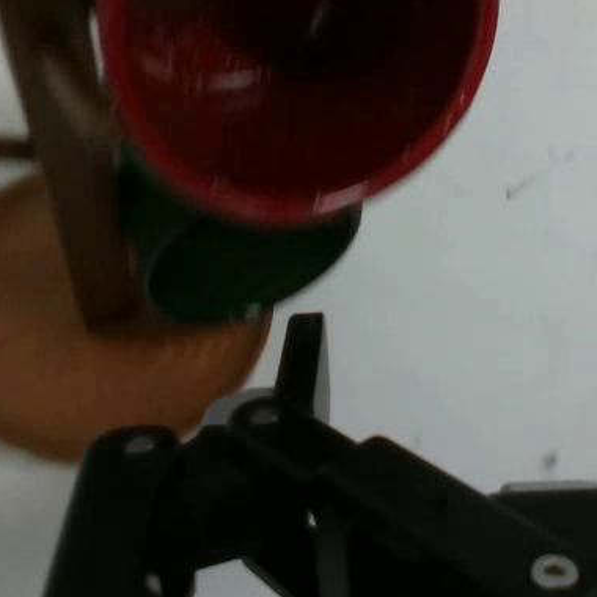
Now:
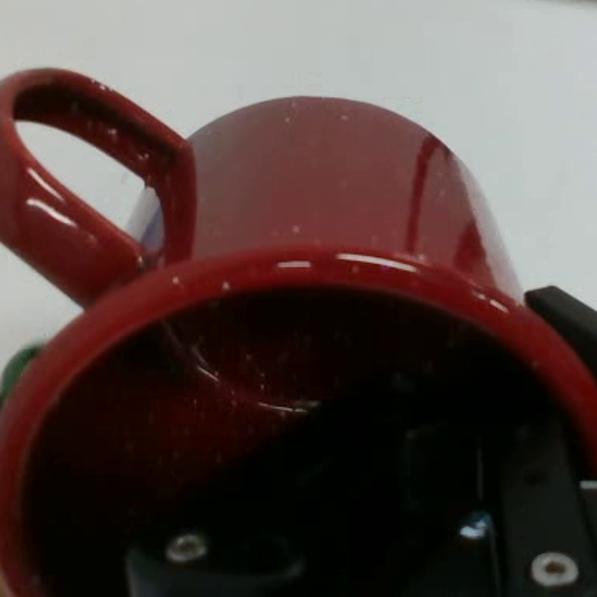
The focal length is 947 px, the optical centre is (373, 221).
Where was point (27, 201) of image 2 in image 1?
out of view
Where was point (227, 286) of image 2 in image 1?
moved
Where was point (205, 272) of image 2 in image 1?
moved
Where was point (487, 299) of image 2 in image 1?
moved
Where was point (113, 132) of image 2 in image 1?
out of view
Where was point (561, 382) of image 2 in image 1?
moved
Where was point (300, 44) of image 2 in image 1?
out of view
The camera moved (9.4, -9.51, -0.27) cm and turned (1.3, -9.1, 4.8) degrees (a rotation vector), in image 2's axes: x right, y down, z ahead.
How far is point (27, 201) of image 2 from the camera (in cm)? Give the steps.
In image 1: out of view, so can't triangulate
Depth ≈ 14.6 cm
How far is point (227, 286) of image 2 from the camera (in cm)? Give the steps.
In image 1: it moved, so can't triangulate
Depth ≈ 12.2 cm
